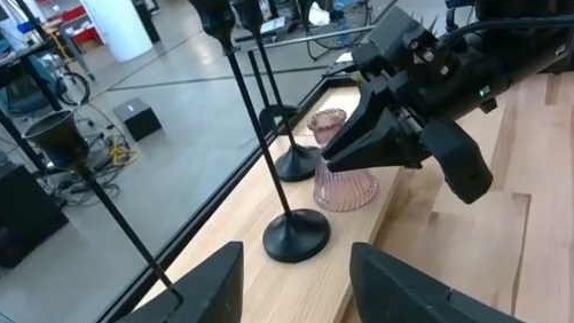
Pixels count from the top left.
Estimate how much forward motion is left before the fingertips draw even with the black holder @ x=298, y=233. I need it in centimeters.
22.5 cm
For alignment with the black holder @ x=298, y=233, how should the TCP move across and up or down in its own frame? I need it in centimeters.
right by 2.1 cm, then down by 10.3 cm
